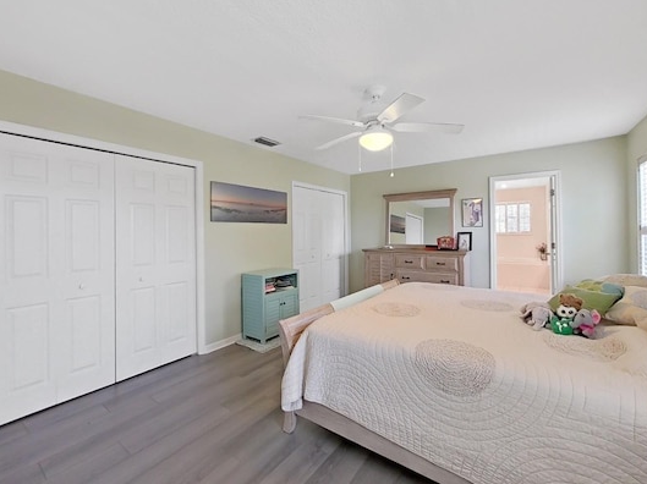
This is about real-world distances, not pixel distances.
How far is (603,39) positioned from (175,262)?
3606mm

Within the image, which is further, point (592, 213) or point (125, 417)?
point (592, 213)

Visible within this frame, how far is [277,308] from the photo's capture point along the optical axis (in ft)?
11.2

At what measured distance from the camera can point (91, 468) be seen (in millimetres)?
1648

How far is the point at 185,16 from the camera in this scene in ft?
4.52

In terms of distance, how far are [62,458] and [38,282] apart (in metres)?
1.17

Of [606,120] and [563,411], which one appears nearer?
[563,411]

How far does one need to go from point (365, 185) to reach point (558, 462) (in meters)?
4.43

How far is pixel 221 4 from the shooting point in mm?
1302

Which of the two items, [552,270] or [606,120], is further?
[552,270]

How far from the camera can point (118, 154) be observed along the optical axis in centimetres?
244

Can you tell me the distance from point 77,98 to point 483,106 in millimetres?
3319

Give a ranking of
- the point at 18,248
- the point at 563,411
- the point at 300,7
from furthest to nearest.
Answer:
the point at 18,248, the point at 300,7, the point at 563,411

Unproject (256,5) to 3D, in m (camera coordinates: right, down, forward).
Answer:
(-0.32, -1.14, 1.31)

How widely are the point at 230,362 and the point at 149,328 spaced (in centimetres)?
82

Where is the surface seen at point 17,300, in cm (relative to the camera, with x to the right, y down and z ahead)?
(-211, 39, 201)

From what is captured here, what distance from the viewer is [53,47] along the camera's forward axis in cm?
163

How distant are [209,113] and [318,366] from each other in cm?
233

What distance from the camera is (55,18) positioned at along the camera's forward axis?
141 cm

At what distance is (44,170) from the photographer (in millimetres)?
2080

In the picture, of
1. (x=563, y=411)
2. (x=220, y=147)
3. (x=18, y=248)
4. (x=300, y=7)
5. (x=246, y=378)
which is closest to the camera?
(x=563, y=411)

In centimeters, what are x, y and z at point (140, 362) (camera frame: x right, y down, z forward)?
(-166, 108, 265)

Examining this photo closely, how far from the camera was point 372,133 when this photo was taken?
2.02 m
